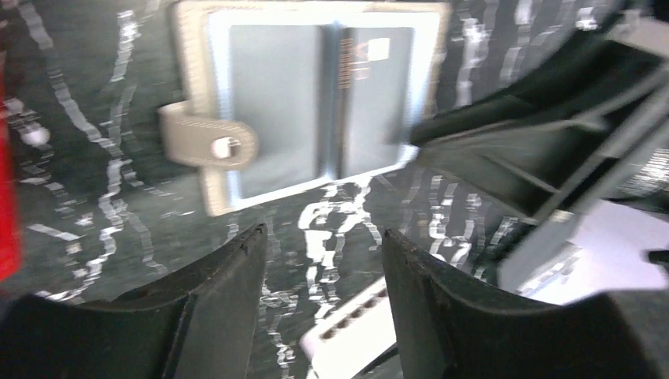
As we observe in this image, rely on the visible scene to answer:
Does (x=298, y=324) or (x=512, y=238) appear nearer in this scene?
(x=298, y=324)

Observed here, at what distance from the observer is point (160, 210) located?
0.173m

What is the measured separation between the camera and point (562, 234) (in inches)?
18.31

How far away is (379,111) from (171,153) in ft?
0.385

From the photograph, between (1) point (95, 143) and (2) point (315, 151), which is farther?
(2) point (315, 151)

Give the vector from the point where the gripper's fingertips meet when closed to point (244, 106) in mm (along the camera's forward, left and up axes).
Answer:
(11, 37, 58)

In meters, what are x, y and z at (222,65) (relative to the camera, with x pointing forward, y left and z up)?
(0.149, 0.046, 0.055)

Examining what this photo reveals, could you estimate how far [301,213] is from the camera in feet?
0.737

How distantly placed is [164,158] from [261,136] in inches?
1.86

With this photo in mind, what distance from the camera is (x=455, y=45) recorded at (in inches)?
9.20

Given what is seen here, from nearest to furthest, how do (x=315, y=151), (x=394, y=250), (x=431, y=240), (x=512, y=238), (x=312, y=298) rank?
(x=394, y=250) < (x=315, y=151) < (x=312, y=298) < (x=431, y=240) < (x=512, y=238)

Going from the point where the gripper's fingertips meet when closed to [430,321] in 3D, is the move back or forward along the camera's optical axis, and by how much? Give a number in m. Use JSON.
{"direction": "back", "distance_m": 0.069}

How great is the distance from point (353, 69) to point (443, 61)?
88 mm

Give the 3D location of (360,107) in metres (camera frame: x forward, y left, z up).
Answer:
(0.196, -0.019, 0.049)

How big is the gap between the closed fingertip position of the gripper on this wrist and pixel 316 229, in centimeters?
9.0

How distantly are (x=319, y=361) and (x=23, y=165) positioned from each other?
237mm

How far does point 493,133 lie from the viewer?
0.616 feet

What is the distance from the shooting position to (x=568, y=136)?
184mm

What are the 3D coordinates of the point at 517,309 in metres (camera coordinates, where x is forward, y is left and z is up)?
(0.061, -0.034, -0.021)

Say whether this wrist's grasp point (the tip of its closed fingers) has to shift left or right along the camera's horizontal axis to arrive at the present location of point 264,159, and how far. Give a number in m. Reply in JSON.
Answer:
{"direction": "left", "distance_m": 0.031}

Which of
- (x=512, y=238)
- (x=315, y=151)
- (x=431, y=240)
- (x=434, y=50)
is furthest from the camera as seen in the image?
(x=512, y=238)

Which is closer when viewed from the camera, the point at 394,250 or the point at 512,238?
the point at 394,250

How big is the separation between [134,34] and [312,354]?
25.2 centimetres

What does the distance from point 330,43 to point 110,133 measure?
11.0 centimetres

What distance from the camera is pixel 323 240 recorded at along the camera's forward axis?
0.247 metres

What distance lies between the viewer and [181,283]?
8.5 centimetres

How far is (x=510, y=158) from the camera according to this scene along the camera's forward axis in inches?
7.67
